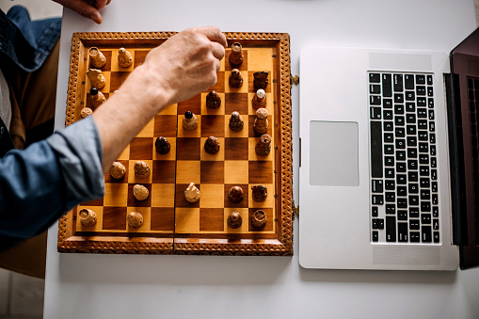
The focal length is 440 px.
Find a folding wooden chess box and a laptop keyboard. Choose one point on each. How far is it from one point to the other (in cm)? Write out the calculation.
Folding wooden chess box: pixel (191, 158), depth ~ 70.4 cm
Laptop keyboard: pixel (404, 159), depth ~ 71.4 cm
Gap in the image plane ~ 34.2 cm
Depth gap = 71.4 - 70.4 = 1.0 cm
Total distance = sqrt(gap in the image plane**2 + depth gap**2) = sqrt(34.2**2 + 1.0**2) = 34.2 cm
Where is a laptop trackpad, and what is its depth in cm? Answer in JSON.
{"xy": [333, 153], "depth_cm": 71.4}
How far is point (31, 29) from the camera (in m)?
0.864
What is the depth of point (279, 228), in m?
0.693
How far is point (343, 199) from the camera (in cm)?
70.4
